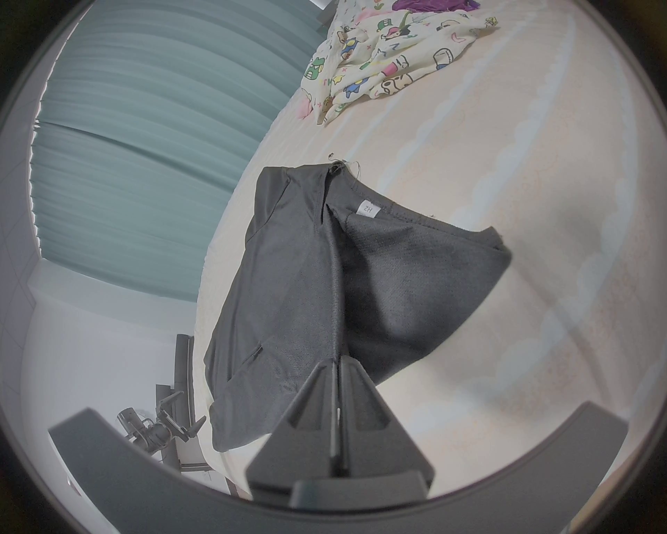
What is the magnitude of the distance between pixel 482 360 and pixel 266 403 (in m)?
0.220

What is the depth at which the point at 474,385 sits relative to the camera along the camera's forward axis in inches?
2.58

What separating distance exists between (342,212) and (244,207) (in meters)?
0.543

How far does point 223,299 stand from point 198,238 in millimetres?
1554

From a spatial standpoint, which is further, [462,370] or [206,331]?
[206,331]

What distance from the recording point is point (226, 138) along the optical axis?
3.485ft

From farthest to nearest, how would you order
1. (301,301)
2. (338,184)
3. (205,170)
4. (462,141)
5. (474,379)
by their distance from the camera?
(205,170)
(338,184)
(301,301)
(462,141)
(474,379)

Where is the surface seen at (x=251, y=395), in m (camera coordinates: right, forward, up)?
(-0.110, 0.199, -0.173)

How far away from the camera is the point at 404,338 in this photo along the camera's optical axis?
9.8 cm

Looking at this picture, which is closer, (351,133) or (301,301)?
(301,301)

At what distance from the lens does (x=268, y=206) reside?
30.8 centimetres

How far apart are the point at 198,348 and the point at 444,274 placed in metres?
0.983

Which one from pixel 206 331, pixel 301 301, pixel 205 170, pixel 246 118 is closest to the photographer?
pixel 301 301

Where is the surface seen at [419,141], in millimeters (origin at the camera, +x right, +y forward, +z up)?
(73, 126, 107)

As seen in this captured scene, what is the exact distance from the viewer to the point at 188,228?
1418mm

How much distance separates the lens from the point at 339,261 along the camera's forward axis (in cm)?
13.4

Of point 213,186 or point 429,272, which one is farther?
point 213,186

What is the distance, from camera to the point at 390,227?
113mm

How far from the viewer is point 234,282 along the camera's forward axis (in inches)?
14.51

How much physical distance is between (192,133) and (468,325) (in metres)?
1.716

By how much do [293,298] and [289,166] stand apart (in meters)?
0.290

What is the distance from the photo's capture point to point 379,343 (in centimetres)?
10.6

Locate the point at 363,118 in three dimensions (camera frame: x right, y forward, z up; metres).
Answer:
(0.039, 0.193, 0.192)
